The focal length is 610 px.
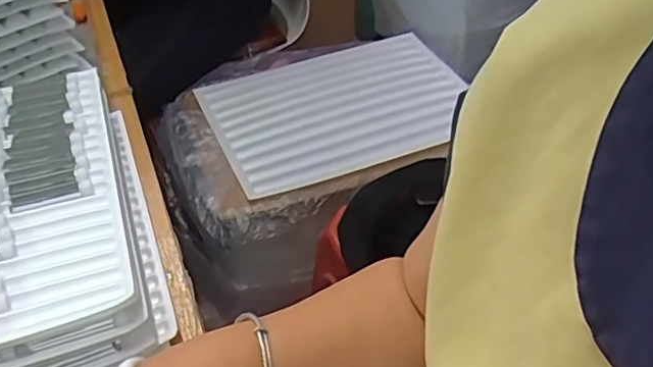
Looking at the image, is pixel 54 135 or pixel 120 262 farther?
pixel 54 135

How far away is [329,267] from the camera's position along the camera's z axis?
0.879 m

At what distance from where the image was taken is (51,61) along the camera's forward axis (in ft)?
2.469

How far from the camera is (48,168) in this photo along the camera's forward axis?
504 millimetres

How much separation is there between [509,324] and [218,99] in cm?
93.1

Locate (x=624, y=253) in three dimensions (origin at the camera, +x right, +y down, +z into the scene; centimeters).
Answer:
(10.1, 2.4, 20.7)

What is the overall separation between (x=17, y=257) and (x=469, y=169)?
0.332 meters

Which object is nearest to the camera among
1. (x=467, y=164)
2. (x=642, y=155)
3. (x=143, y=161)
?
(x=642, y=155)

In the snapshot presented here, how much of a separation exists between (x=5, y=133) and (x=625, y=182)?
0.510 m

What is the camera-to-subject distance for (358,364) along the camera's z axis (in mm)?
378

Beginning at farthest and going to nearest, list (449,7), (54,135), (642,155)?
(449,7), (54,135), (642,155)

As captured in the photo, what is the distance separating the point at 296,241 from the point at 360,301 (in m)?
0.543

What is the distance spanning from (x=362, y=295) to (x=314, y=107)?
0.701 m

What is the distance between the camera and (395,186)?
0.845 metres

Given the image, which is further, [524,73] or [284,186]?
[284,186]

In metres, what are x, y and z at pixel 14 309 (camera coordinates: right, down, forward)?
(-0.203, 0.082, 0.398)

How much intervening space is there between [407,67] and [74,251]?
2.734 ft

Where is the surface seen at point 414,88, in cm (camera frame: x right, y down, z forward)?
(16.1, -17.4, 111.7)

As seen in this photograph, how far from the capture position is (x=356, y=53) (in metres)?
1.199

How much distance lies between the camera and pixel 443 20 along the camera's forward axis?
6.961 ft

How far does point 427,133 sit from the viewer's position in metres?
1.023

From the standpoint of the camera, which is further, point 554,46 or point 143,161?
point 143,161

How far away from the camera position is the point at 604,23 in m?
0.233
